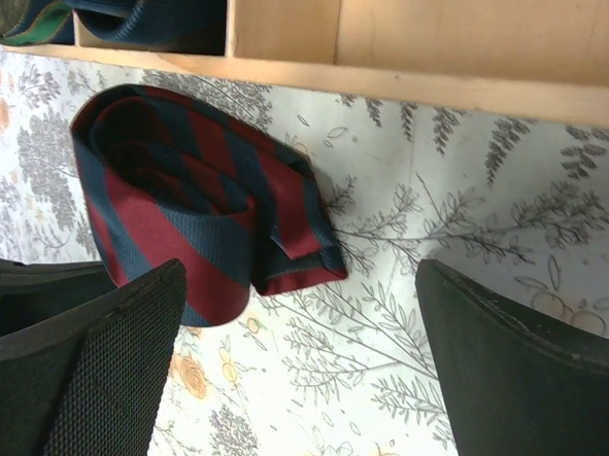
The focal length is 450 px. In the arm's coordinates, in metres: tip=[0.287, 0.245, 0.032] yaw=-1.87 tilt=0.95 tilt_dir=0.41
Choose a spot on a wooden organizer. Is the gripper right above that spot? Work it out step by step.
Wooden organizer: pixel (582, 43)
Where the gripper would land: (358, 249)
Offset right in the image ≈ 0.070 m
Offset up in the image ≈ 0.067 m
Image right, in the arm's axes = (cos(yaw), sin(yaw)) = (cos(-1.87), sin(-1.87)) = (-0.295, -0.956)
Image up, in the arm's axes = (-sin(yaw), cos(yaw)) = (0.956, -0.295)
Move = offset right * image right + offset up * image up = 0.070 * (-0.295, -0.956) + 0.067 * (0.956, -0.295) = (0.043, -0.087) m
Goal = tip + move = (0.287, 0.245) + (0.043, -0.087) = (0.330, 0.158) m
Distance to move = sqrt(0.043^2 + (-0.087)^2) = 0.097 m
Lined up (within 0.02 m)? 0.097 >= 0.02, so no
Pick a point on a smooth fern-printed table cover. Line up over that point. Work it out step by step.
Smooth fern-printed table cover: pixel (576, 213)
Where the gripper would land: (358, 249)
Offset right in the image ≈ 0.072 m
Offset up in the image ≈ 0.024 m
Image right, in the arm's axes = (cos(yaw), sin(yaw)) = (cos(-1.87), sin(-1.87)) = (-0.295, -0.956)
Image up, in the arm's axes = (-sin(yaw), cos(yaw)) = (0.956, -0.295)
Move = offset right * image right + offset up * image up = 0.072 * (-0.295, -0.956) + 0.024 * (0.956, -0.295) = (0.002, -0.076) m
Goal = tip + move = (0.287, 0.245) + (0.002, -0.076) = (0.289, 0.169) m
Distance to move = sqrt(0.002^2 + (-0.076)^2) = 0.076 m
Lined up already (within 0.02 m)? 0.076 >= 0.02, so no
